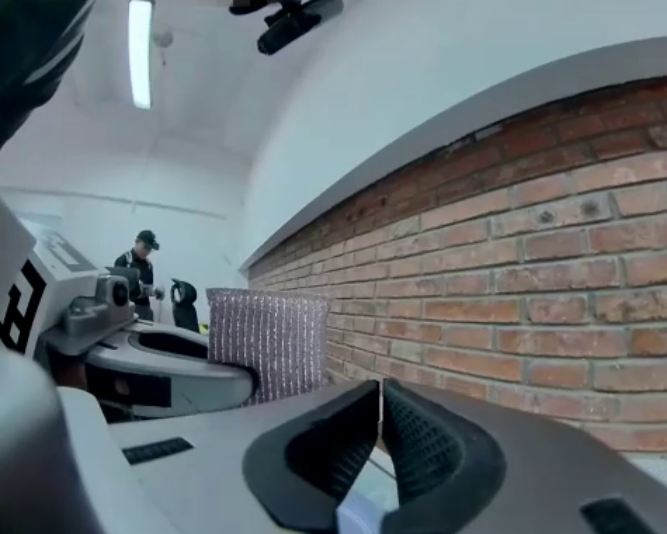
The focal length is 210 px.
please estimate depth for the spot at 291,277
132.8 centimeters
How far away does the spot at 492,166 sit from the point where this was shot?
36.6 centimeters
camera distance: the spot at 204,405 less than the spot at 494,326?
yep
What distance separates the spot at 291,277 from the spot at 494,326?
115.2 centimeters
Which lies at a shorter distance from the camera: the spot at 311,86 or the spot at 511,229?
the spot at 511,229
